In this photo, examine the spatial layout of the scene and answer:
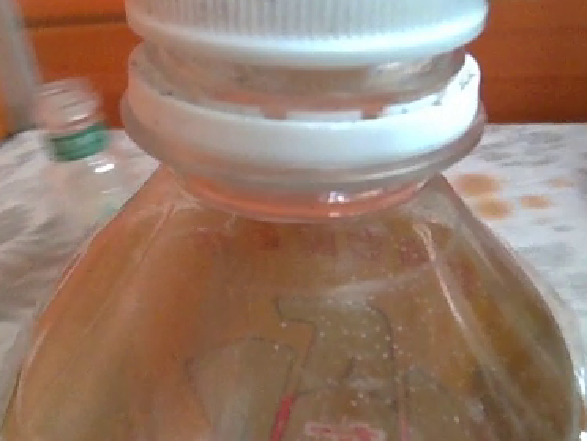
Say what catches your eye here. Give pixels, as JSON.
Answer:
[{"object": "amber bottle", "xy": [297, 383]}]

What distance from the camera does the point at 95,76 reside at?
769mm

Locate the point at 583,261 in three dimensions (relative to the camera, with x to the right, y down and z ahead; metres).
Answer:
(0.206, 0.029, 0.441)

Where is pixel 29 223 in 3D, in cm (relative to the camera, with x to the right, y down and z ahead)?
(-25.0, 0.3, 58.1)

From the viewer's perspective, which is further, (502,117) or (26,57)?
(26,57)

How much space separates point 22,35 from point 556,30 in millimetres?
634

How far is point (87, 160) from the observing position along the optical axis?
415 mm

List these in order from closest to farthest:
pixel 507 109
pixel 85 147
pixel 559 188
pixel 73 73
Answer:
pixel 85 147
pixel 559 188
pixel 507 109
pixel 73 73

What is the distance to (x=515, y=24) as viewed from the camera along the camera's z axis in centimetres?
62.3

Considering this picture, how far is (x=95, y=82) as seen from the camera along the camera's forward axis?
0.774 metres

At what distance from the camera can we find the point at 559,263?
1.452 feet

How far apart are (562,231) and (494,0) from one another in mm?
270

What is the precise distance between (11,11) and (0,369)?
1.667 feet

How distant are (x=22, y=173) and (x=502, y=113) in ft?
1.759

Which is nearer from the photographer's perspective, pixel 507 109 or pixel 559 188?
pixel 559 188

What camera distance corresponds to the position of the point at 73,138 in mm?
405

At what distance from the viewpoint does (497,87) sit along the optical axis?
662mm

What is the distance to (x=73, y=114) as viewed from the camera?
1.316 ft
